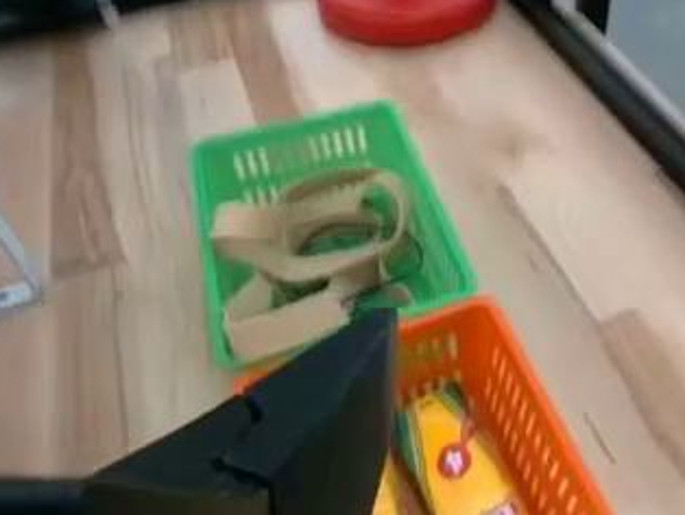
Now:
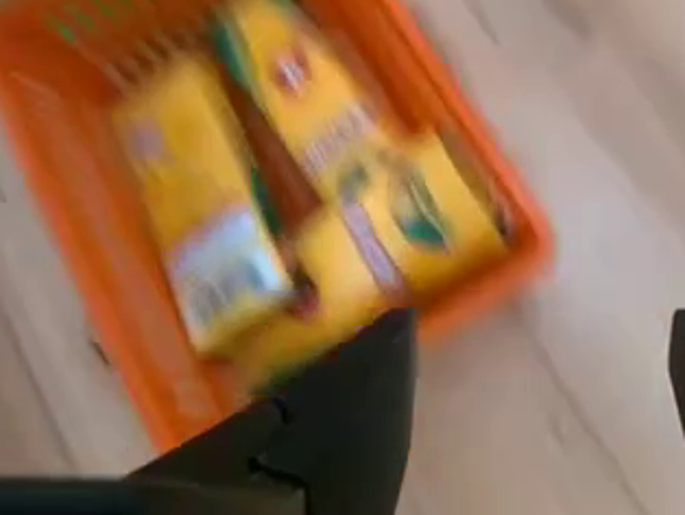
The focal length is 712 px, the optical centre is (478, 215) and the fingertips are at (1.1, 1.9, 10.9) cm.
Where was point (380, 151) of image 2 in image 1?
out of view
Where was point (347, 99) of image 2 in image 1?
[499, 495]
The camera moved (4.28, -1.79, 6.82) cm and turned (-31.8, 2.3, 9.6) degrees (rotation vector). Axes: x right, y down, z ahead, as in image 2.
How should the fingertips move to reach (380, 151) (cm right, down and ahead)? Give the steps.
In image 1: out of view, so can't triangulate
Depth by eye ~ 22.1 cm
Right of the camera = (x - centre x) * depth / focal length = (380 - 478) * 22.1 / 712 = -3.0 cm
Down from the camera = (y - centre y) * depth / focal length = (151 - 215) * 22.1 / 712 = -2.0 cm
From the fingertips = (right, down, depth) - fingertips = (-3.0, -2.0, 22.1) - (1.1, 1.9, 10.9) = (-4.1, -3.9, 11.2) cm
Between the fingers? no
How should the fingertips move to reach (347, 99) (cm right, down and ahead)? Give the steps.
In image 1: (499, 495)
Lens distortion: small
With the camera's turn undone = (499, 495) rotated by (31.8, -2.3, -9.6) degrees = (481, 82)
Parallax in x = 481 - 347 = 134 px
Pixels from centre = 481 - 478 = 3 px
Depth = (focal length * move right - pixels from centre * move ahead) / parallax = (712 * 4.28 - 3 * 6.82) / 134 = (3047.36 - 20.46) / 134 = 3026.9 / 134 = 22.6 cm
Right of the camera = (x - centre x) * depth / focal length = (347 - 478) * 22.6 / 712 = -4.2 cm
Down from the camera = (y - centre y) * depth / focal length = (99 - 215) * 22.6 / 712 = -3.7 cm
From the fingertips = (right, down, depth) - fingertips = (-4.2, -3.7, 22.6) - (1.1, 1.9, 10.9) = (-5.3, -5.6, 11.7) cm
Between the fingers? no
